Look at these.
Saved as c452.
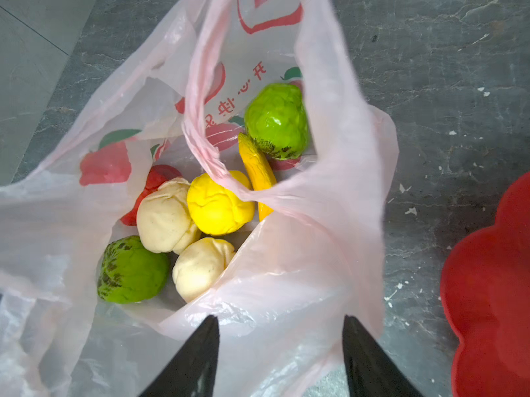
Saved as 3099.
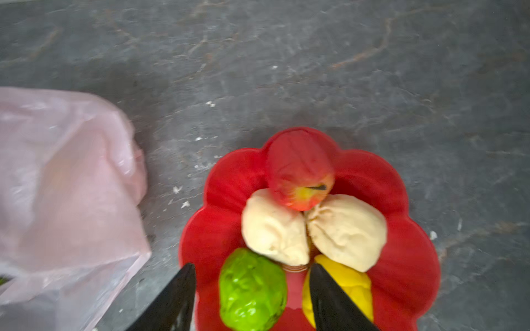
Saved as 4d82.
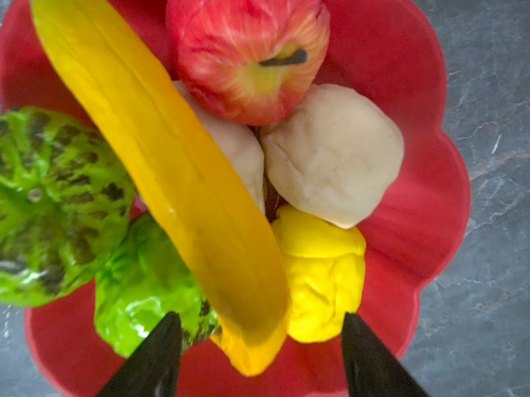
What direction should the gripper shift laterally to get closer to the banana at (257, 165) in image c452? left
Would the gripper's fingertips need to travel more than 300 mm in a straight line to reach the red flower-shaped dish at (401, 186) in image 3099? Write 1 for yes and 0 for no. 0
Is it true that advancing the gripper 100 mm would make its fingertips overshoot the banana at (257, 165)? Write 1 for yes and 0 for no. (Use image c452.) 0
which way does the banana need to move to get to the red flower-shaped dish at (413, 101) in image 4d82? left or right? right
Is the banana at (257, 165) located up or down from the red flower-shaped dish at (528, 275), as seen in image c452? up
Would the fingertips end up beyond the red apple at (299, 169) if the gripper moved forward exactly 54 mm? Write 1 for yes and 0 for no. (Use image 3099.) 0
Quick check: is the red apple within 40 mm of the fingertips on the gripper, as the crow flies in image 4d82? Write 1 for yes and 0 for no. 0
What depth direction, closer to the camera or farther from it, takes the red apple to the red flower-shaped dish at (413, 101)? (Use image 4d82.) farther
